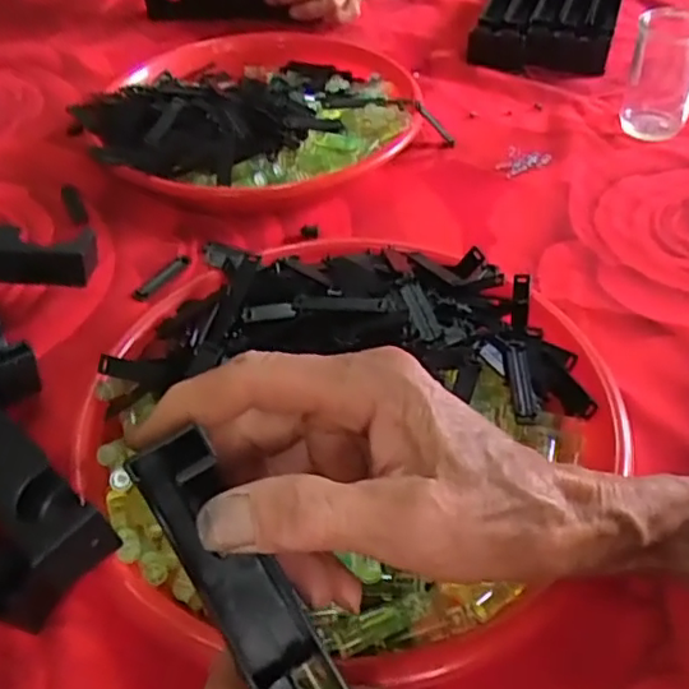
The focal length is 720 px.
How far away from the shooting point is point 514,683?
0.889ft

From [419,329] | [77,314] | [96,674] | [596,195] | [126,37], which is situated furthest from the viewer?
[126,37]

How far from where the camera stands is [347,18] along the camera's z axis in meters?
0.69

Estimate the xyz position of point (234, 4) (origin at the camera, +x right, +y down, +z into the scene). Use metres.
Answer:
(-0.108, -0.334, 0.711)

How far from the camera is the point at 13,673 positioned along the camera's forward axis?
0.29m

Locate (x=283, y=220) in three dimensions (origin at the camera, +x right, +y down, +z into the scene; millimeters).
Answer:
(-41, -85, 492)

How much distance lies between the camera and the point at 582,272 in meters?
0.45

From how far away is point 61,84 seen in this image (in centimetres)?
65.8

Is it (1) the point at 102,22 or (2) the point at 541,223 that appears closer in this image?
(2) the point at 541,223

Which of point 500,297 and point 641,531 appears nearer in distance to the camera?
point 641,531

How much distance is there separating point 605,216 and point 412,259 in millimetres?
174

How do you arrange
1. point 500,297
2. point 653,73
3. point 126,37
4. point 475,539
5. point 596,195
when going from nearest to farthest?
1. point 475,539
2. point 500,297
3. point 596,195
4. point 653,73
5. point 126,37

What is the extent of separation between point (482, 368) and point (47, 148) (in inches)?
16.43

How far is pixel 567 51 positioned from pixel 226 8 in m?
0.33

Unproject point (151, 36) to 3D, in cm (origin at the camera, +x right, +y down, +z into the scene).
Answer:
(-18.9, -30.2, 70.9)

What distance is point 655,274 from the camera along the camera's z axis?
45.0 centimetres

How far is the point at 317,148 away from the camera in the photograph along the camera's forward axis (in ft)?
1.63

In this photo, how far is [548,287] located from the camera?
0.43 meters

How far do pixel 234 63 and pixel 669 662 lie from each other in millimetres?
551

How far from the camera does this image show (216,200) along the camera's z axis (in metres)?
0.48

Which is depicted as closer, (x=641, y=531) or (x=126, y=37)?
(x=641, y=531)

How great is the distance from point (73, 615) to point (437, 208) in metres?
0.34

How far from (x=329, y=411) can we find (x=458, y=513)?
0.161 ft
